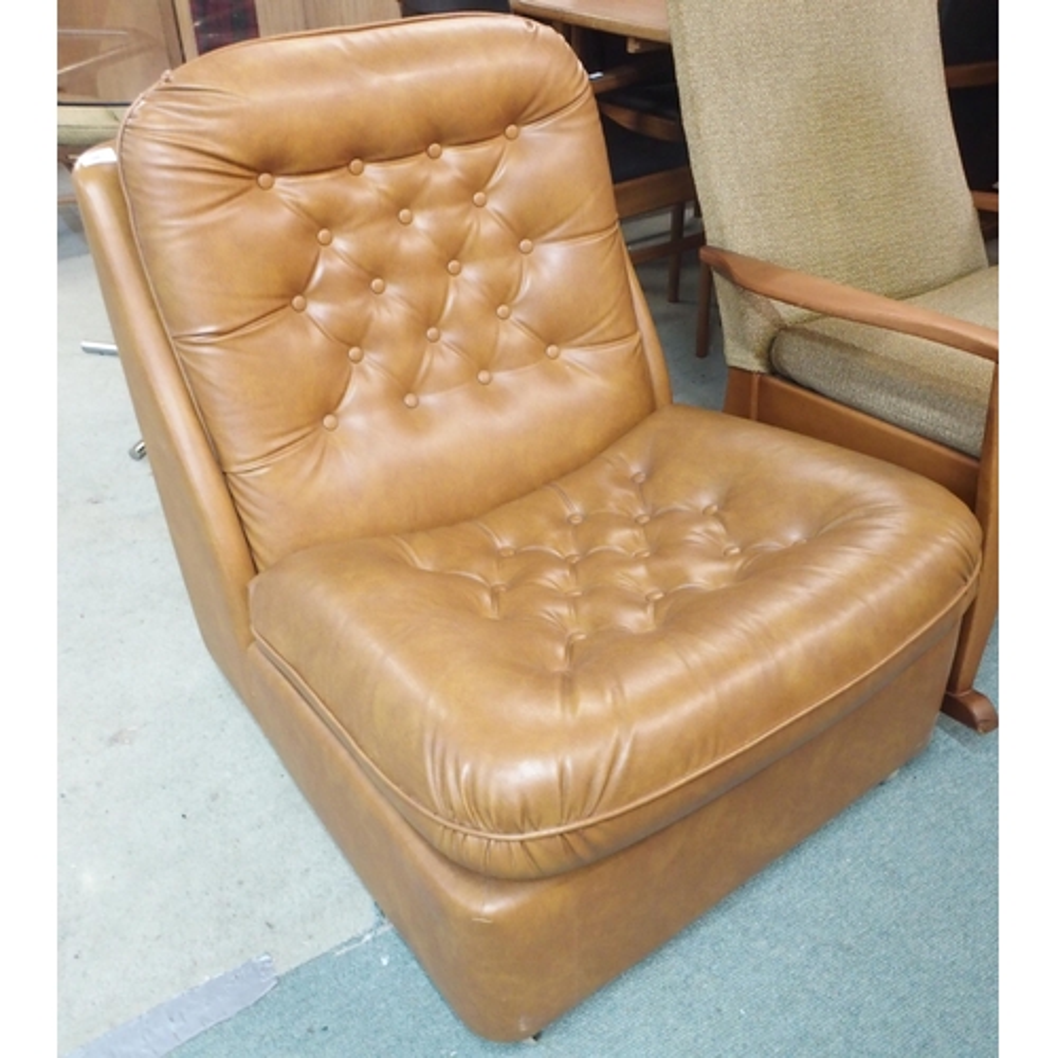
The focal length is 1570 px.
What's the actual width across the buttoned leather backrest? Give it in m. I'd say 0.57 metres.
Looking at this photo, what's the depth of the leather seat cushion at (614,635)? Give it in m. Looks like 1.53 metres.
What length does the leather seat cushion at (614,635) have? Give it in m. Around 0.65 metres, longest side.
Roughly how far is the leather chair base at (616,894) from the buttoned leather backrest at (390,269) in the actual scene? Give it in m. Estimated: 0.73 metres.
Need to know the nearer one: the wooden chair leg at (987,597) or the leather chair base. The leather chair base sits closer.
